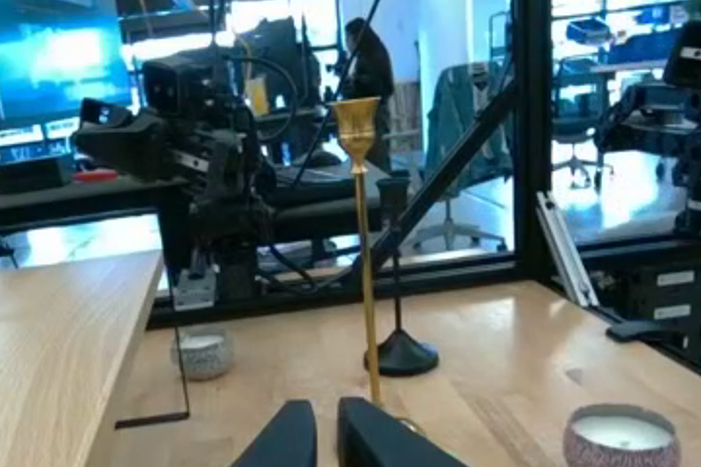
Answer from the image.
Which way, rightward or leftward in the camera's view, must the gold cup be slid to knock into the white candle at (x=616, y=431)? rightward
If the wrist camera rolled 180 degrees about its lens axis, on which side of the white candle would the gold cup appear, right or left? right
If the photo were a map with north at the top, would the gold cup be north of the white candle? yes
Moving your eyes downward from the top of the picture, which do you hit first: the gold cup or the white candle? the gold cup
